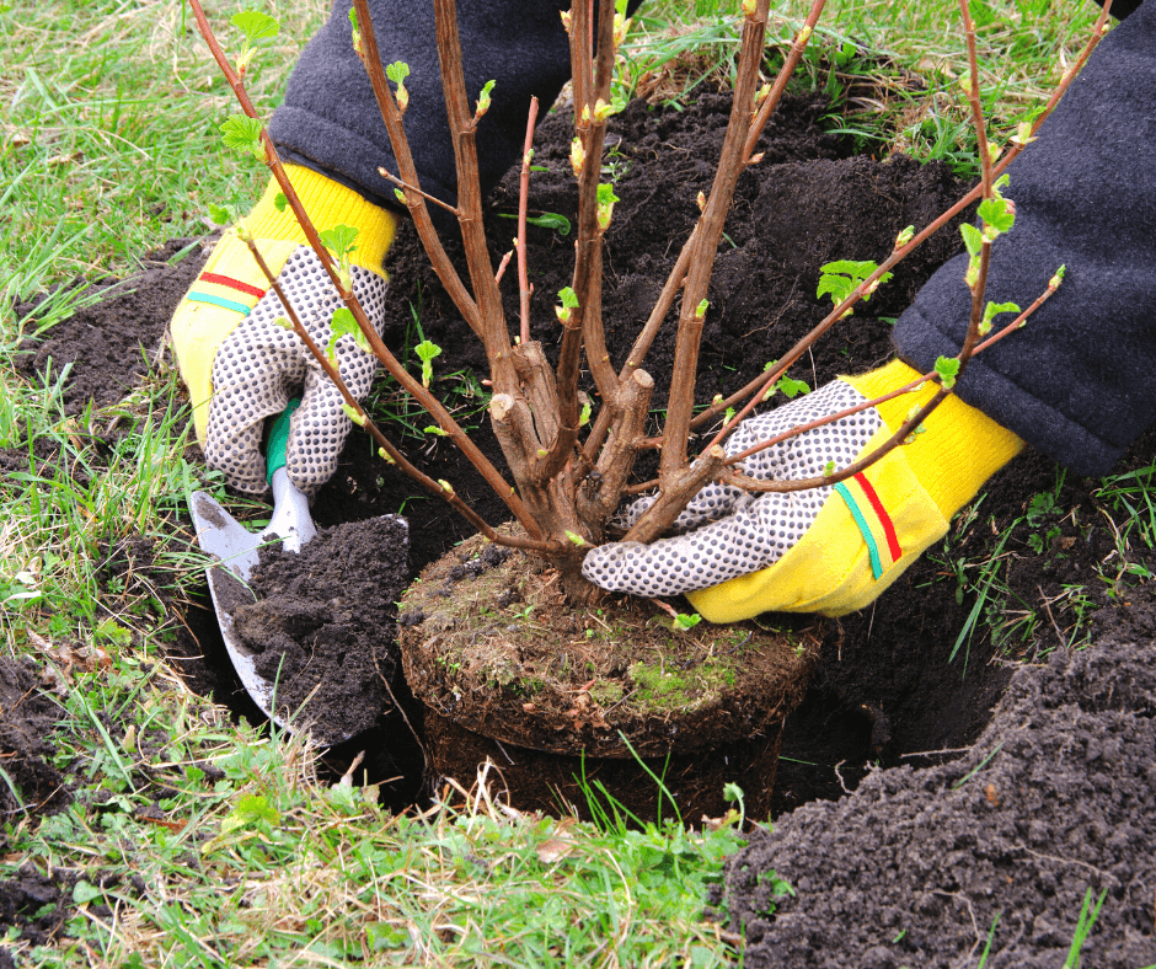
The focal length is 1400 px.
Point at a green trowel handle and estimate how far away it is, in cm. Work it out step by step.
Position in the image: (279, 439)
Edge pixels: (266, 480), (294, 397)
Size in the image = √((294 − 266)² + (480 − 397)²) = 88 px
Actual size ≈ 5.0 cm
Depth = focal length × actual size / size in the image = 1400 × 5.0 / 88 = 79.5 cm
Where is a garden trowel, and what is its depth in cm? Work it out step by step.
Position in the image: (247, 555)
Edge pixels: (257, 705), (289, 402)
Size in the image = √((289 − 257)² + (705 − 402)²) = 305 px
Actual size ≈ 17.0 cm
Depth = focal length × actual size / size in the image = 1400 × 17.0 / 305 = 78.0 cm
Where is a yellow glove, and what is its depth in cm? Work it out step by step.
Position in the image: (822, 519)
Edge pixels: (611, 589), (999, 427)
Size in the image = √((999 − 611)² + (589 − 427)²) = 420 px
Actual size ≈ 20.5 cm
Depth = focal length × actual size / size in the image = 1400 × 20.5 / 420 = 68.3 cm
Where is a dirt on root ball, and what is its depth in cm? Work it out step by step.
Position in the image: (590, 676)
Edge pixels: (402, 643), (786, 713)
Size in the image = √((786 − 402)² + (713 − 643)²) = 390 px
Actual size ≈ 18.9 cm
Depth = focal length × actual size / size in the image = 1400 × 18.9 / 390 = 67.8 cm
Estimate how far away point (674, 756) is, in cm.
68.4
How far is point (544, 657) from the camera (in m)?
0.675
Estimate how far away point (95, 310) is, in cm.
89.6
